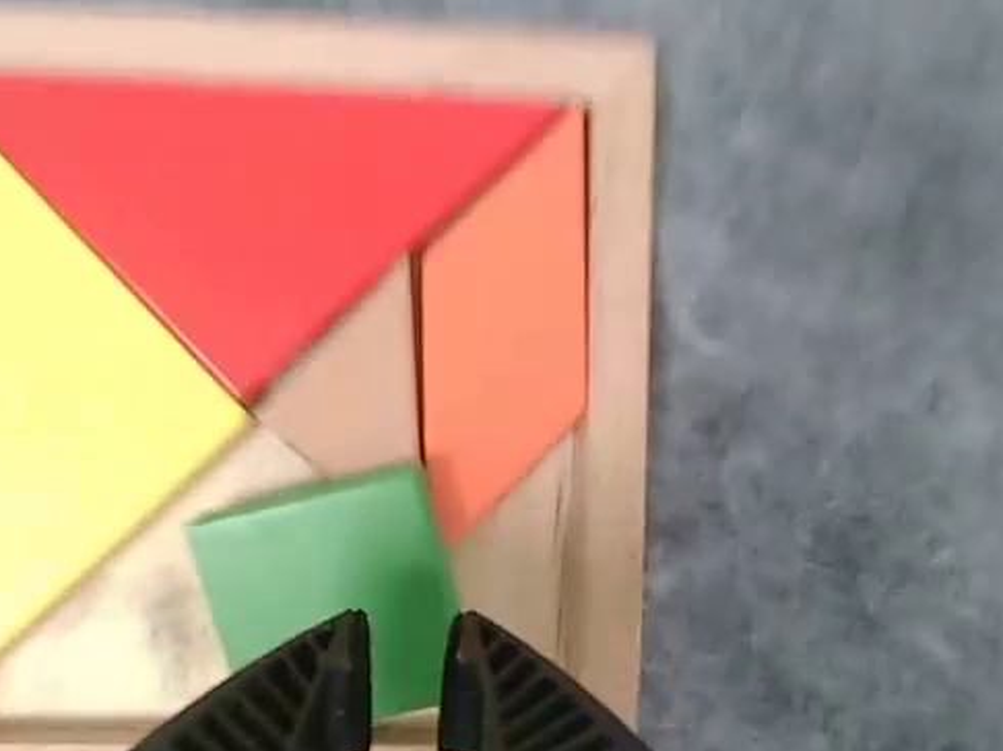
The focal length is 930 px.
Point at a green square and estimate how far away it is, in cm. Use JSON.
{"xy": [320, 578], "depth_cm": 14.5}
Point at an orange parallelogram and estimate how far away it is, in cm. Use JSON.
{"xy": [504, 339], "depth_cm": 15.3}
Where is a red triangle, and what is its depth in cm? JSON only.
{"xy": [256, 194], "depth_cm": 15.2}
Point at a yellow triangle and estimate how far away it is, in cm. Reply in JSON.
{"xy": [27, 403], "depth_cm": 15.1}
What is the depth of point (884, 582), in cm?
16.3
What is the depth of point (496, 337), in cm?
15.3
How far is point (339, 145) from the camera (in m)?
0.152
